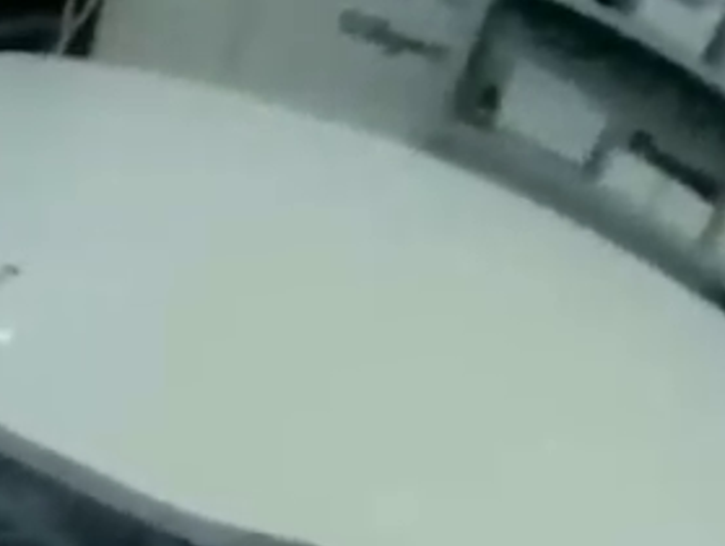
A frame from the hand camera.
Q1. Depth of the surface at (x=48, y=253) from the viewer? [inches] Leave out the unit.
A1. 9.1

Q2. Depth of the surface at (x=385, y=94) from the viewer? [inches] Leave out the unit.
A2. 100.4

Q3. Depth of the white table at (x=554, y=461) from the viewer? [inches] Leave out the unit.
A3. 8.3

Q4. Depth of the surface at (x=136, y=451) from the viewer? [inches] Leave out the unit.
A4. 5.8

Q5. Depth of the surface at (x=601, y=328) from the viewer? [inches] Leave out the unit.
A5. 14.6

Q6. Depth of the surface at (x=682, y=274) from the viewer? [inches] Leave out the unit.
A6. 92.5

